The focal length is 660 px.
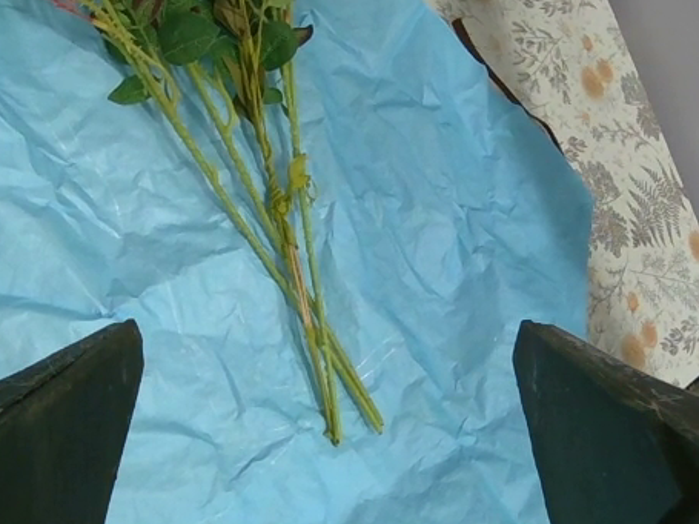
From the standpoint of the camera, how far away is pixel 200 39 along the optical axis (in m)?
0.392

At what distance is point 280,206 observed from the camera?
1.446ft

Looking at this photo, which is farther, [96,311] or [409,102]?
[409,102]

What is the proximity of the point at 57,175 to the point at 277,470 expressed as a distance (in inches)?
8.69

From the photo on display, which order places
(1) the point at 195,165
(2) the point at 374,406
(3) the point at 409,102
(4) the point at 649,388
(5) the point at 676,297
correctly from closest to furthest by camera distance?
(4) the point at 649,388 → (1) the point at 195,165 → (2) the point at 374,406 → (3) the point at 409,102 → (5) the point at 676,297

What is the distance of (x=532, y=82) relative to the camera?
67.9cm

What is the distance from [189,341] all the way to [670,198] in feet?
2.046

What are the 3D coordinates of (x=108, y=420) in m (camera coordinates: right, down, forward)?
(-0.046, 0.030, 0.126)

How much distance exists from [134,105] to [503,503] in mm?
376

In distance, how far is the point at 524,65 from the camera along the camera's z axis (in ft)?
2.230

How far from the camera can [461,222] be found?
546 millimetres

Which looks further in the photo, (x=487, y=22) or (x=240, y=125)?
(x=487, y=22)

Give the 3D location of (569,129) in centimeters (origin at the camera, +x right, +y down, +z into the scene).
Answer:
(23.1, -13.9, 69.7)

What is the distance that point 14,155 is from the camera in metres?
0.345

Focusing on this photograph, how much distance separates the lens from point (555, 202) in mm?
622

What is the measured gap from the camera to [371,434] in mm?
462

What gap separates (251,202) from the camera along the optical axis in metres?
0.443

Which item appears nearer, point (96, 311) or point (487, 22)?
point (96, 311)

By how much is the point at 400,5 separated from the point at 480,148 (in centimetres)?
14.1

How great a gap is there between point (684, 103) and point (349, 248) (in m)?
0.558

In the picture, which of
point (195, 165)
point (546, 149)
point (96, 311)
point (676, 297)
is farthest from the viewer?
point (676, 297)

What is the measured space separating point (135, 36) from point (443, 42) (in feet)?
0.900

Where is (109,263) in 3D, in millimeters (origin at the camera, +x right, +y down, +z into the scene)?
(-139, 1, 379)
